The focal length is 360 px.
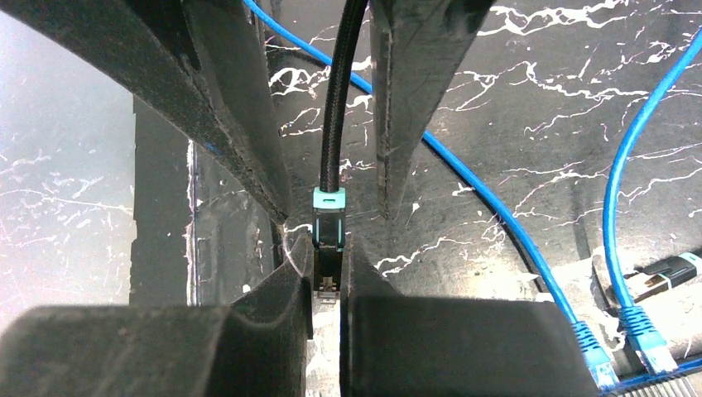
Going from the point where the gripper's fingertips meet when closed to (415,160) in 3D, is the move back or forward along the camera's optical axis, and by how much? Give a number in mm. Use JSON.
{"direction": "forward", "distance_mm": 112}

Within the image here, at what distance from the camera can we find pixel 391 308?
0.108ft

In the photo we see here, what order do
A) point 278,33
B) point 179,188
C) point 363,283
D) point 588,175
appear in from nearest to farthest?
point 363,283 → point 588,175 → point 179,188 → point 278,33

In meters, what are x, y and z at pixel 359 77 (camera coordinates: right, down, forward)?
(0.006, -0.101, 0.289)

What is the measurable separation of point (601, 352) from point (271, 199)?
19.3cm

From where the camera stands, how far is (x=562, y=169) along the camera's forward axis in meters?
0.239

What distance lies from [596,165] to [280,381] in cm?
25.3

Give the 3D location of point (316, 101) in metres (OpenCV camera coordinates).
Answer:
(-0.029, -0.083, 0.294)

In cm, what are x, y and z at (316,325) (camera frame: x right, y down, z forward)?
(-0.9, 3.2, 9.2)

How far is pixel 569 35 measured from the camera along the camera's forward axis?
267 mm

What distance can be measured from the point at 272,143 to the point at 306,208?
16.2 centimetres

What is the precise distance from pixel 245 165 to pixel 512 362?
0.268 feet

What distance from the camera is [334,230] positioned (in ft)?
0.402

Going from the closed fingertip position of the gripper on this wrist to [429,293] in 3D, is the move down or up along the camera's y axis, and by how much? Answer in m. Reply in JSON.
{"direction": "down", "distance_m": 0.041}

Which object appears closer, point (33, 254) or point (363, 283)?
point (363, 283)

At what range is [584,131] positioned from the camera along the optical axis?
9.57 inches

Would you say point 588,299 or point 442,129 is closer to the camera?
point 588,299

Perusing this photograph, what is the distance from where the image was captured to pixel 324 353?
4.10 inches

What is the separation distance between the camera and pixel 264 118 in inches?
3.98

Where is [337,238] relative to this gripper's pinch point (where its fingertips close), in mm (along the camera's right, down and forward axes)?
(3, -5, -26)

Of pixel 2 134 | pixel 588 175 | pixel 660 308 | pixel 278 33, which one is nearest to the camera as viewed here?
pixel 660 308

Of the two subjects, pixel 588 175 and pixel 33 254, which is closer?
pixel 588 175

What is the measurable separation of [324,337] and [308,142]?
20.5cm

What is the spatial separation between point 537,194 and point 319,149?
0.159 m

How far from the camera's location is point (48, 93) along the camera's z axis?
0.364m

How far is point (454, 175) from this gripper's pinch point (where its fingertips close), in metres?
0.135

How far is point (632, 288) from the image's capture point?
20.6 centimetres
